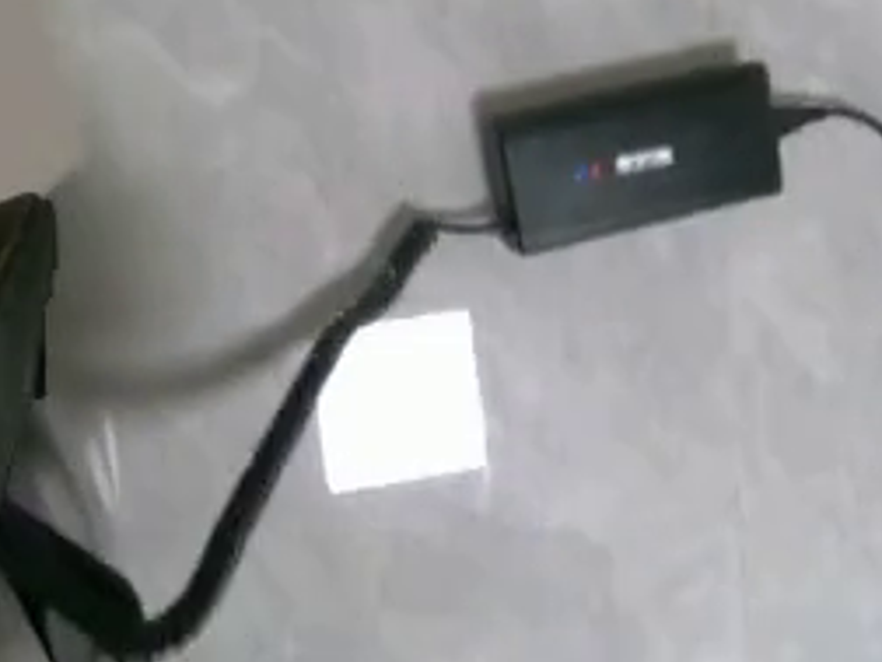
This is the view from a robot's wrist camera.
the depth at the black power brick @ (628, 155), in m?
0.817 m or so.
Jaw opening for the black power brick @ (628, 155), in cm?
Just about 10.0 cm.
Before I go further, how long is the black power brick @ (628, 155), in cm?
Roughly 21.3 cm.
